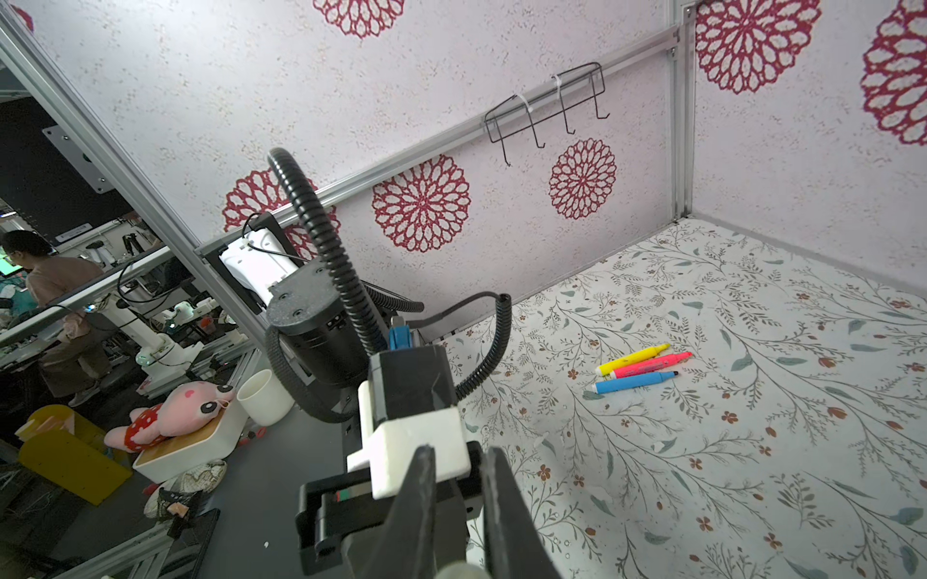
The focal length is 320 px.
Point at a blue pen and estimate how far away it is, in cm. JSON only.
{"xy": [606, 387], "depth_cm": 50.1}
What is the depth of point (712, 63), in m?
0.628
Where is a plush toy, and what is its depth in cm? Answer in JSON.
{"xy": [185, 413], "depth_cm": 63.8}
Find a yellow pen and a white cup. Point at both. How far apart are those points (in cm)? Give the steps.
Yellow pen: pixel (648, 352), depth ≈ 51.8 cm
White cup: pixel (265, 399), depth ≈ 70.0 cm
Offset across the image ≈ 73.5 cm
Depth offset = 70.0 - 51.8 = 18.2 cm
Straight-line distance = √(offset across the image² + depth offset²) = √(73.5² + 18.2²) = 75.7 cm
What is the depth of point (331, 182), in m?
0.624
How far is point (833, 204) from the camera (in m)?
0.535
